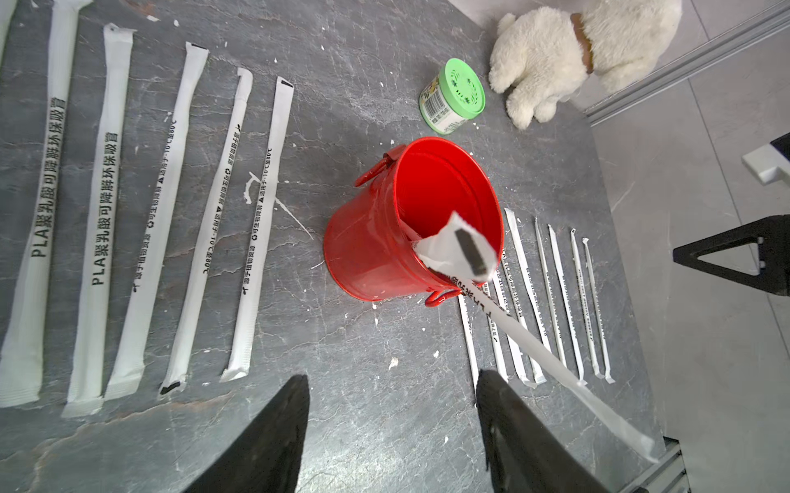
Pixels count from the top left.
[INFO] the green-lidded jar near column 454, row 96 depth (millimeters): 309
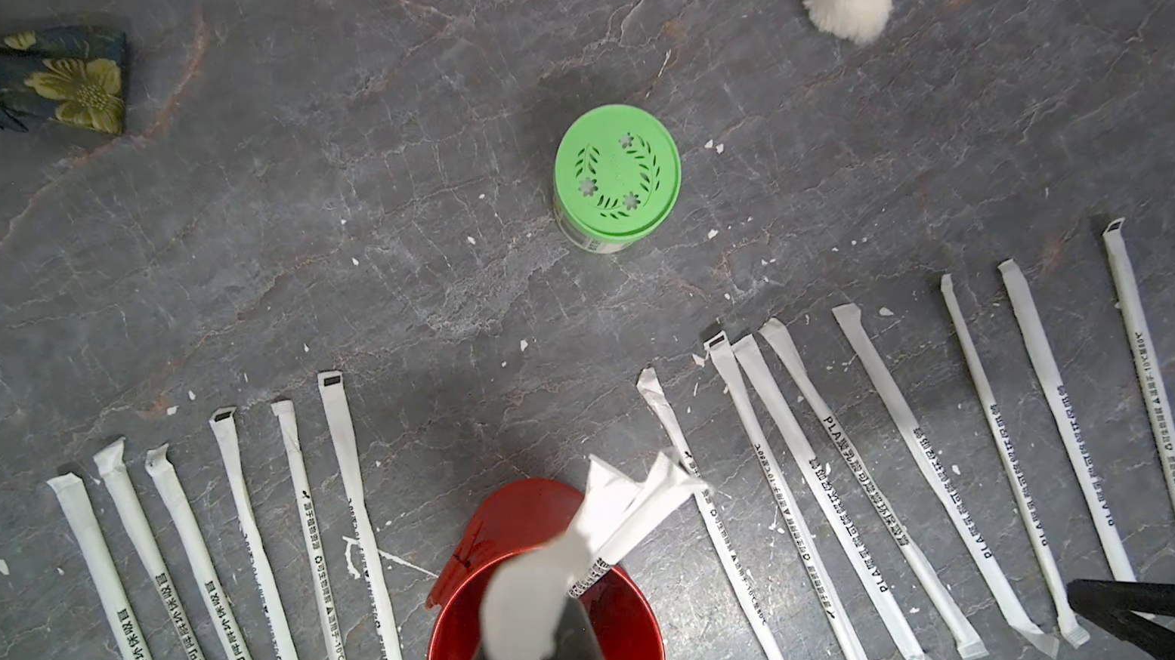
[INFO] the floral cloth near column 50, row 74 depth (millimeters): 284
